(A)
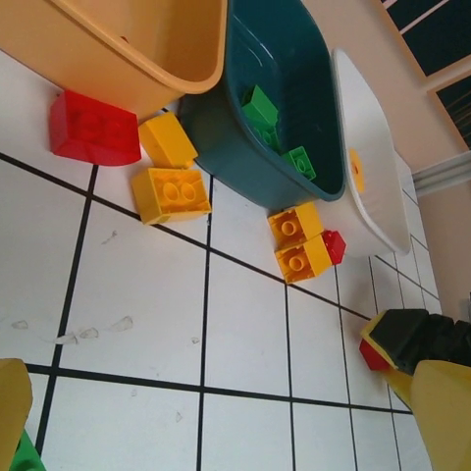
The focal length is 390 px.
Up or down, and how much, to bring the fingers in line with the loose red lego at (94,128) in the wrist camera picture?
The up/down move of the end effector in its own frame that lines it up with the loose red lego at (94,128) is 3.0 cm up.
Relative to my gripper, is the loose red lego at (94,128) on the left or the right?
For alignment with the loose red lego at (94,128), the direction of travel is left.
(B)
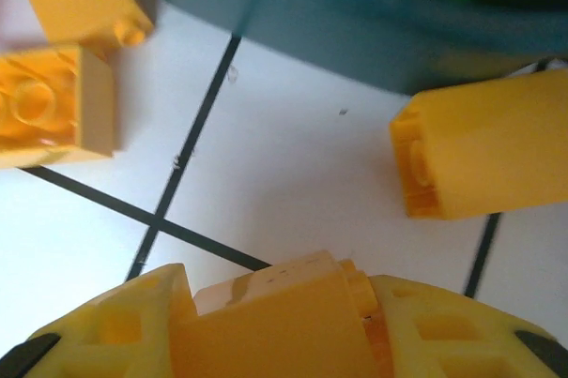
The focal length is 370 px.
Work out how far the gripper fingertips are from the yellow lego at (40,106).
The gap between the jaw tips and the yellow lego at (40,106) is about 9.0 cm.
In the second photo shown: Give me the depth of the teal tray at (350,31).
From the lens, the teal tray at (350,31) is about 7.5 cm away.
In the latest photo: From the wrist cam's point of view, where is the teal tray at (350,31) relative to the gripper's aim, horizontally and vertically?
To face the teal tray at (350,31) head-on, the hand should translate 1.3 cm right and 6.2 cm up.
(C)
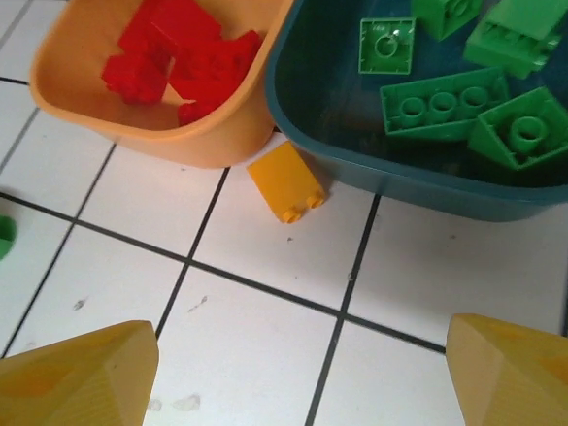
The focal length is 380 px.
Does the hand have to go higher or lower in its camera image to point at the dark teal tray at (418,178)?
For the fingers to point right at the dark teal tray at (418,178), the wrist-cam view says move up.
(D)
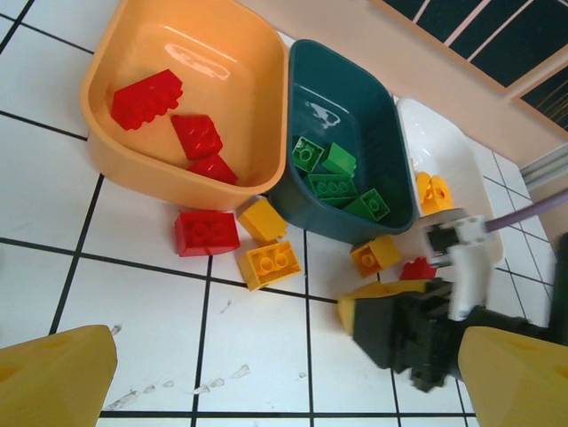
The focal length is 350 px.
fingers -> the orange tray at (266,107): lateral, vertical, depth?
The displacement from the fingertips to the orange tray at (266,107) in the end-effector frame is 2.0 cm left, 0.9 cm up and 32.1 cm forward.
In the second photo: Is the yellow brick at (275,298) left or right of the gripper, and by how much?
Lining my fingers up with the yellow brick at (275,298) takes a sideways move of 0.2 cm left.
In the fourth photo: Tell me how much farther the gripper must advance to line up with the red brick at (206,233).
The forward offset of the red brick at (206,233) from the gripper's fingertips along the tool axis is 18.2 cm.
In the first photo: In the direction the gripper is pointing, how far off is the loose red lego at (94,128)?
The along-axis distance from the fingertips to the loose red lego at (94,128) works out to 15.5 cm.
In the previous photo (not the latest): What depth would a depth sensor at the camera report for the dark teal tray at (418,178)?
Relative to the camera, the dark teal tray at (418,178) sits at a depth of 15.1 cm.
